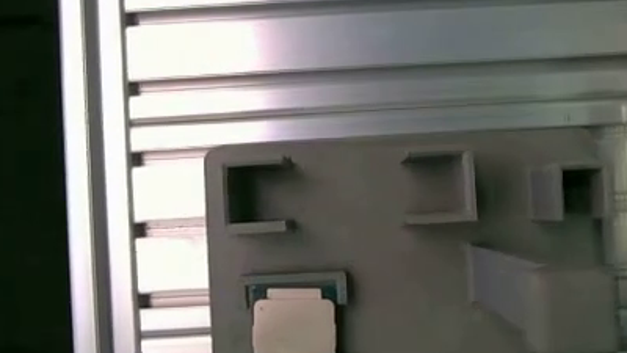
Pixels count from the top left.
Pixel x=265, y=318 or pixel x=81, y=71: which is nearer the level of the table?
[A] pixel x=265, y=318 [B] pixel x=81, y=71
B

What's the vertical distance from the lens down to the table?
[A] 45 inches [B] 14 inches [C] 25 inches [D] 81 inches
B

